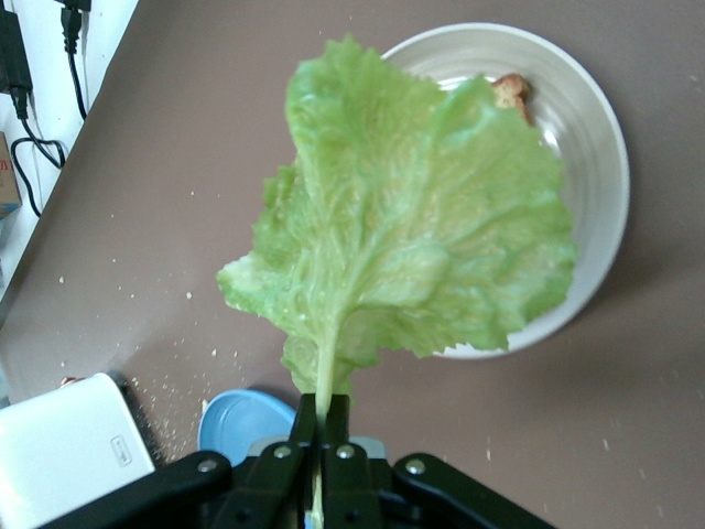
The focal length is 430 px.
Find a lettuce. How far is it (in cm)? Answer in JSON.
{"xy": [412, 231], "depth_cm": 13.4}
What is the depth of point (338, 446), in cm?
12.0
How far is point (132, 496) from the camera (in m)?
0.099
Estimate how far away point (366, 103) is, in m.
0.129
